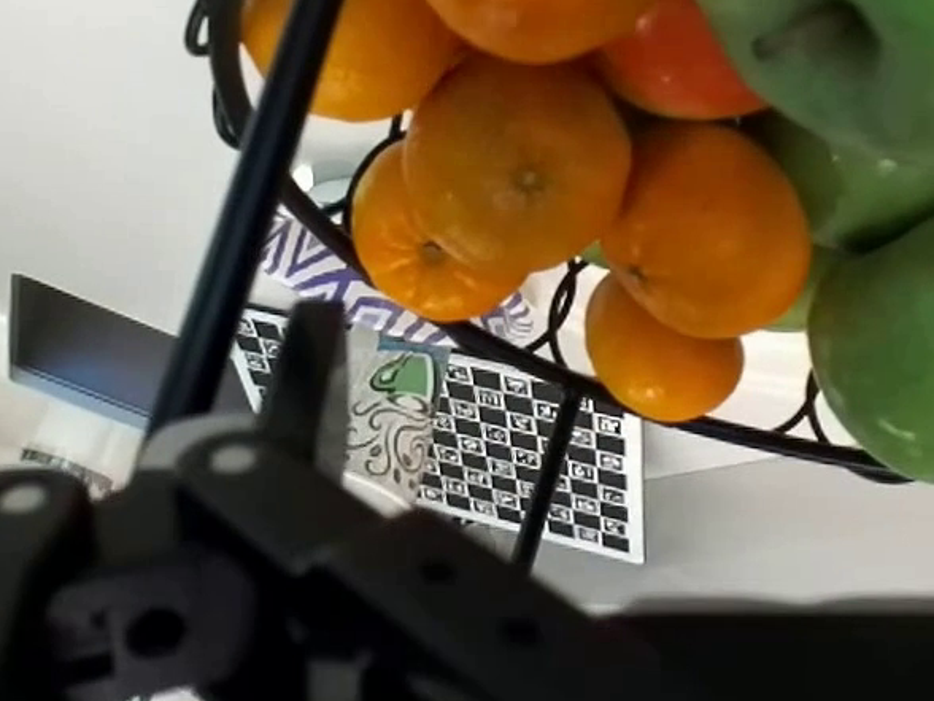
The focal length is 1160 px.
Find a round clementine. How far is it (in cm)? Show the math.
Position in the image: (520, 137)
Opposite edges: (403, 156), (627, 176)
Size in pixels = √((627 − 403)² + (176 − 156)²) = 225 px
Real size ≈ 5.4 cm
Depth = focal length × real size ÷ size in pixels = 1160 × 5.4 ÷ 225 = 27.8 cm
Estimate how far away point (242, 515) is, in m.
0.106
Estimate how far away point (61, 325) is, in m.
1.077
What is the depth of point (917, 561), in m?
0.779
